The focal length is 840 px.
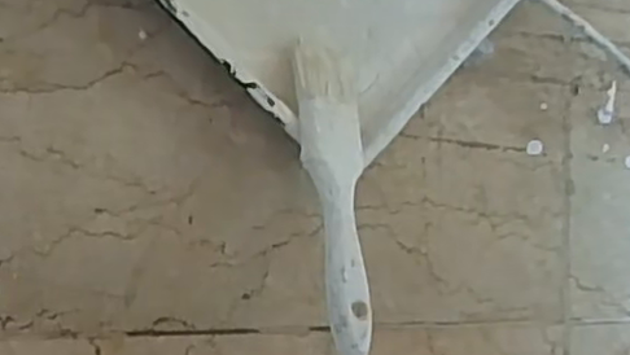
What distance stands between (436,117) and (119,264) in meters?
0.208

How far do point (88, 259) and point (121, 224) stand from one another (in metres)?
0.027

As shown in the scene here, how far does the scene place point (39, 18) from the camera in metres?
0.470

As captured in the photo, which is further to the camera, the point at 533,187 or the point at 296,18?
the point at 533,187

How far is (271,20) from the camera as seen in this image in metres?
0.464

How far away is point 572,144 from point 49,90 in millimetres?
317

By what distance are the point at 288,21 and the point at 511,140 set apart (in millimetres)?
160

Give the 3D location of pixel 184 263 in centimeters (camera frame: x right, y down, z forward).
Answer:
(-7.6, 5.0, 48.8)

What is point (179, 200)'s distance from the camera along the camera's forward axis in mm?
486

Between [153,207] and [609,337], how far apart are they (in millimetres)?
296

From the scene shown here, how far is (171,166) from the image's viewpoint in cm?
48.4

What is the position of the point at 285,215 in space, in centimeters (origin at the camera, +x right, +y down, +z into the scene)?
(-1.7, 2.3, 49.6)

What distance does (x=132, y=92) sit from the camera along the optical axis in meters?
0.479

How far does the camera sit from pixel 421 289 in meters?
0.514

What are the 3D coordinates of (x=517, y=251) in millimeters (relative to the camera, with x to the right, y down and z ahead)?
(126, 46, 523)

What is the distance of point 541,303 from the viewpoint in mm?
527

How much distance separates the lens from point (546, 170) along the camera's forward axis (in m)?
0.524

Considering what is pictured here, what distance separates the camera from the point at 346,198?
1.386ft

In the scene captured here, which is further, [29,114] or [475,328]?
[475,328]

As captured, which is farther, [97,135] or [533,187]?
[533,187]

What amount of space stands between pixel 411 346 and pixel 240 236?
0.409 feet
